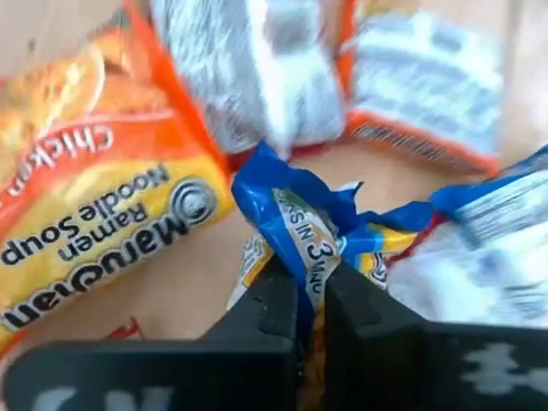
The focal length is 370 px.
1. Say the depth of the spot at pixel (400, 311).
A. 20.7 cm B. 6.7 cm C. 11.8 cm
B.
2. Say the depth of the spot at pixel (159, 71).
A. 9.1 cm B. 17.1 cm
B.
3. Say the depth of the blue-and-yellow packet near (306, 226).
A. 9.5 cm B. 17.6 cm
A.
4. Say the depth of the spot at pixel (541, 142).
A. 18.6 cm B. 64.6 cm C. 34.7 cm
C.
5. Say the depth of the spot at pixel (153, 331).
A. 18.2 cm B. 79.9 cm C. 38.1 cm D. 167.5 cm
A.
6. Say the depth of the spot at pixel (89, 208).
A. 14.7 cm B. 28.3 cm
A.
